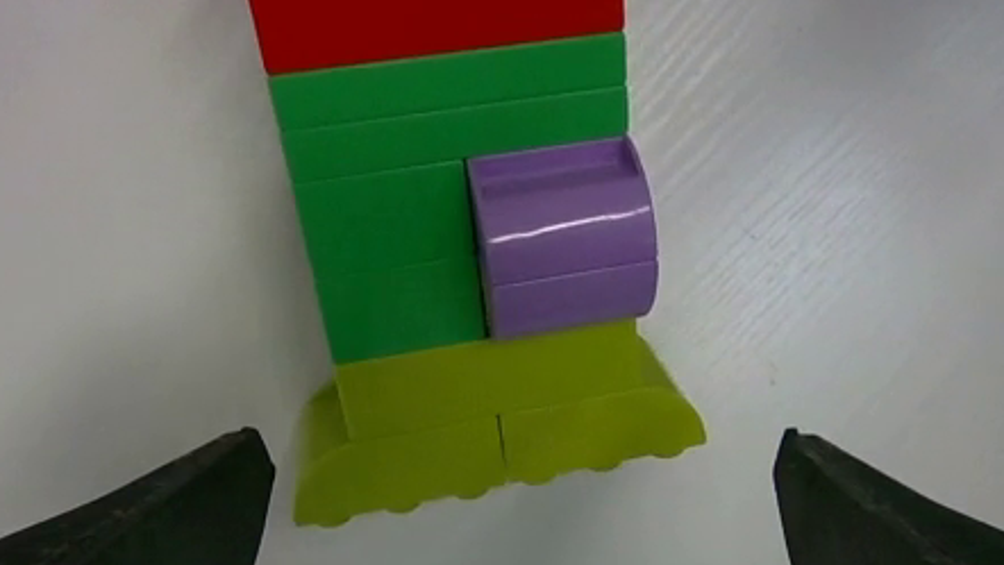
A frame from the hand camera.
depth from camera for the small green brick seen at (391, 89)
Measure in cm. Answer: The camera is 16 cm from the small green brick seen at (391, 89).
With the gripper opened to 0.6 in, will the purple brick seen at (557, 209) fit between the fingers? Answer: no
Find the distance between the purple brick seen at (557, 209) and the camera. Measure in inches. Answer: Close to 6 in.
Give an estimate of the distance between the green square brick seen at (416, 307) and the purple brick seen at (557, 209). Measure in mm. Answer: Roughly 36 mm.
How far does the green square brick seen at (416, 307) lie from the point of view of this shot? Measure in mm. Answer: Approximately 176 mm.
